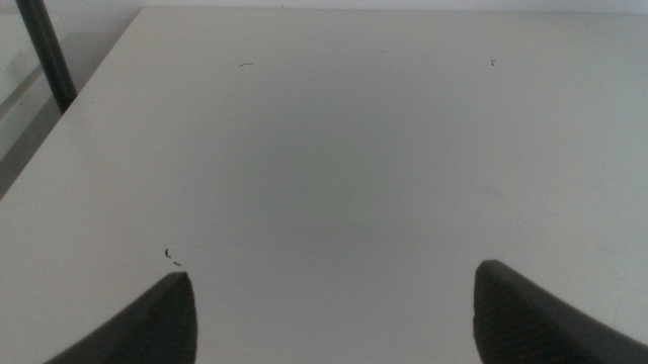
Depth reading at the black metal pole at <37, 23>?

374 millimeters.

